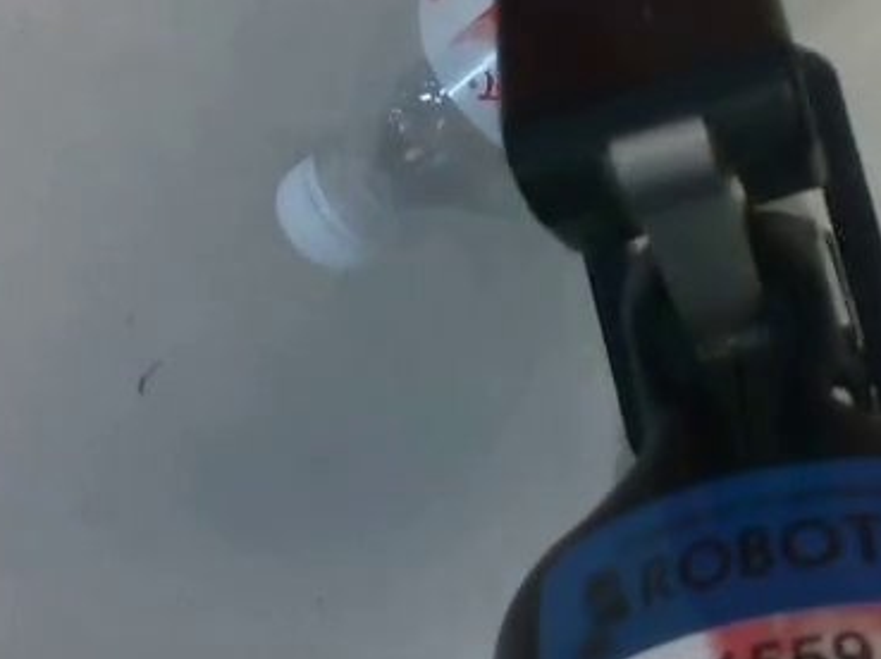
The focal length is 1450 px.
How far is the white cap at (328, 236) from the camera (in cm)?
38.2
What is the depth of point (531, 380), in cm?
46.9
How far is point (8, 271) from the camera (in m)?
0.438
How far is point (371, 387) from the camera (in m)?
0.470
